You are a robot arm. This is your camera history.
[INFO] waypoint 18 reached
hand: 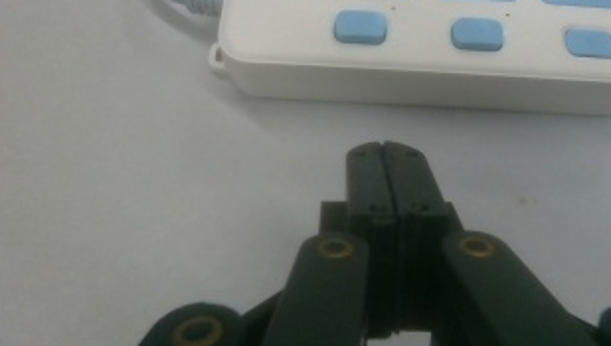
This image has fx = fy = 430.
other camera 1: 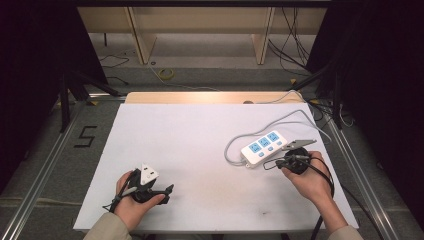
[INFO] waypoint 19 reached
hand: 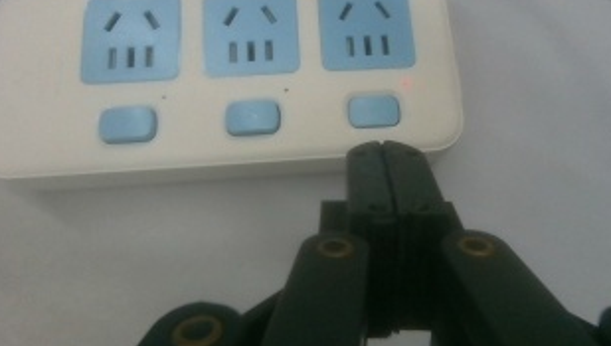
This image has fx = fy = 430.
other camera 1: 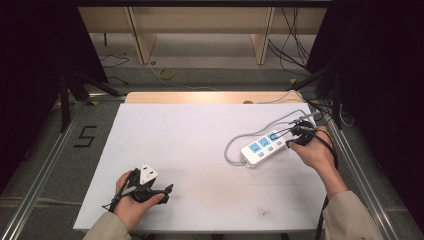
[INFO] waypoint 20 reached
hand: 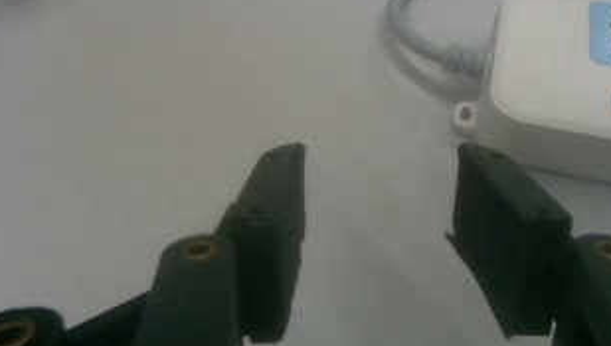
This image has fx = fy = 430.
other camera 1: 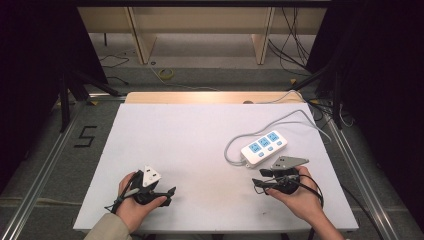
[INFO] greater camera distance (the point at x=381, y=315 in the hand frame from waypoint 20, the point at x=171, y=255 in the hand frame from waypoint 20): the point at x=381, y=315 in the hand frame from waypoint 20
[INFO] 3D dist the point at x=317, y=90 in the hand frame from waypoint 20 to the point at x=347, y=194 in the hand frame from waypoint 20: 5 cm
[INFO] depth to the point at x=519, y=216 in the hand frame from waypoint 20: 7 cm
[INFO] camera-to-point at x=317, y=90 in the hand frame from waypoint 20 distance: 19 cm
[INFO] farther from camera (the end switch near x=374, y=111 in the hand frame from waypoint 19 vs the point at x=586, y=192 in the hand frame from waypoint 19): the point at x=586, y=192 in the hand frame from waypoint 19
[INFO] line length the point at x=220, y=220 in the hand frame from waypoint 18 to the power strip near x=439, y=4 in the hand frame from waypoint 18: 11 cm
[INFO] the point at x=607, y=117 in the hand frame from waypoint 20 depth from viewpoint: 13 cm
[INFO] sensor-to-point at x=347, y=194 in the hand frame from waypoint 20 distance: 16 cm
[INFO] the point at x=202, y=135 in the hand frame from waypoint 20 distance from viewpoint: 19 cm
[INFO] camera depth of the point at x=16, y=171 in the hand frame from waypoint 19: 15 cm
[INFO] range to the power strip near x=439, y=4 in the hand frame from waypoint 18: 15 cm
